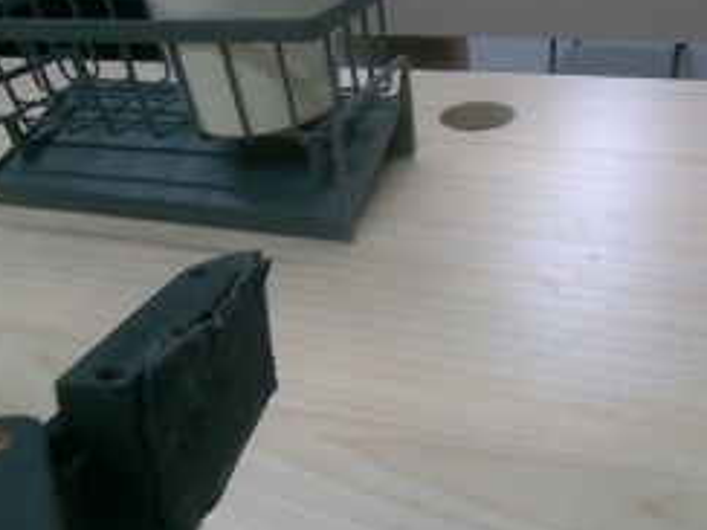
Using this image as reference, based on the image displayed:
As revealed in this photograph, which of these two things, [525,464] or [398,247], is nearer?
[525,464]

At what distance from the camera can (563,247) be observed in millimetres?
274

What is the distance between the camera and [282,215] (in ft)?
1.02

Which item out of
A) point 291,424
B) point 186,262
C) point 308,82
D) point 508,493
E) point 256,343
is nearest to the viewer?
point 256,343

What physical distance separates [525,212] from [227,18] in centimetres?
16.0

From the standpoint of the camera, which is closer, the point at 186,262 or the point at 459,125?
the point at 186,262

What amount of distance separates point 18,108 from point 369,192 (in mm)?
202

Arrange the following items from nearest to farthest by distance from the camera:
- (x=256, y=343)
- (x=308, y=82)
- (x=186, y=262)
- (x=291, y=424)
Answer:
1. (x=256, y=343)
2. (x=291, y=424)
3. (x=308, y=82)
4. (x=186, y=262)

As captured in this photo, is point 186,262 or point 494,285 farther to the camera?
point 186,262

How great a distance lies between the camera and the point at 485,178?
1.110ft

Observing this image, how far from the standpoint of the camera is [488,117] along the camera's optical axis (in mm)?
404

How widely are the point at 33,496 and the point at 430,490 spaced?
0.15 metres

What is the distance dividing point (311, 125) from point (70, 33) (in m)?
0.11

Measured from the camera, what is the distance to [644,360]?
0.697 feet

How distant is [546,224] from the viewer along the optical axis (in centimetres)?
29.2

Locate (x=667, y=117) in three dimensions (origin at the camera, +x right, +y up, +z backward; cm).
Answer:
(19.8, 9.3, -36.9)

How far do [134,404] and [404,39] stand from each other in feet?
6.80

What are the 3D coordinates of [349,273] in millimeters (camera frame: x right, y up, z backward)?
(-1, -4, -284)

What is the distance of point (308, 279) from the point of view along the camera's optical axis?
28.6 centimetres

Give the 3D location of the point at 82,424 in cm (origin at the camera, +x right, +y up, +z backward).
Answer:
(-2.7, -1.6, -7.0)

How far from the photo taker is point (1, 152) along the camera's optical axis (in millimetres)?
466

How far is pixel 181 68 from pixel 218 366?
238mm

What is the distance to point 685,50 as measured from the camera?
2060 millimetres
